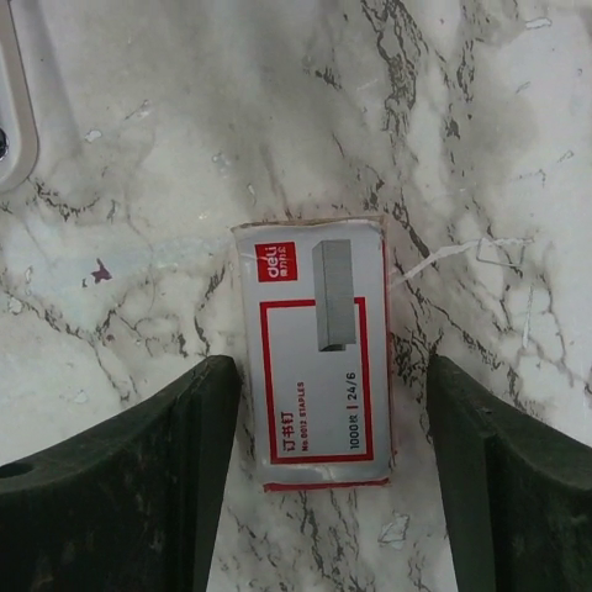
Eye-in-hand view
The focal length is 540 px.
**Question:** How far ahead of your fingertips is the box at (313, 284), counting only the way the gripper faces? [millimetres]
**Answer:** 8mm.

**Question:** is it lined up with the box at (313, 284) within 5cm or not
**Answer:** Yes.

